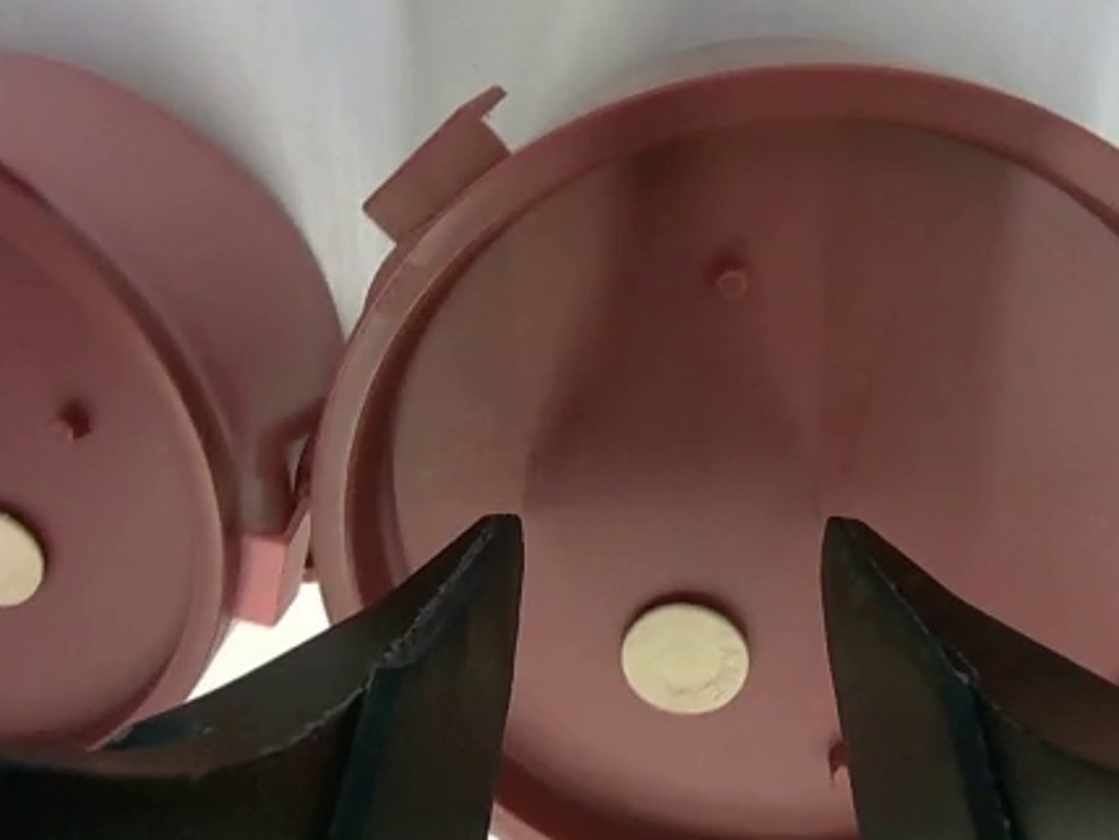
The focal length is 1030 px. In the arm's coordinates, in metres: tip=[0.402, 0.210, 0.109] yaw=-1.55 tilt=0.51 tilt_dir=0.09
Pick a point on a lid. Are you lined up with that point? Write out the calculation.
Lid: at (755, 306)
Where the gripper would land: (670, 519)
Gap right in the picture ~ 0.013 m
Gap up in the picture ~ 0.035 m
Picture right, in the arm's axes = (cos(yaw), sin(yaw)) = (cos(-1.55), sin(-1.55)) = (0.021, -1.000)
Picture up, in the arm's axes = (-sin(yaw), cos(yaw)) = (1.000, 0.021)
Move = gap right * picture right + gap up * picture up = 0.013 * (0.021, -1.000) + 0.035 * (1.000, 0.021) = (0.035, -0.012) m
New position = tip + move = (0.402, 0.210) + (0.035, -0.012) = (0.437, 0.198) m
Distance to move = sqrt(0.035**2 + (-0.012)**2) = 0.037 m
Lined up (within 0.02 m)? 0.037 >= 0.02, so no
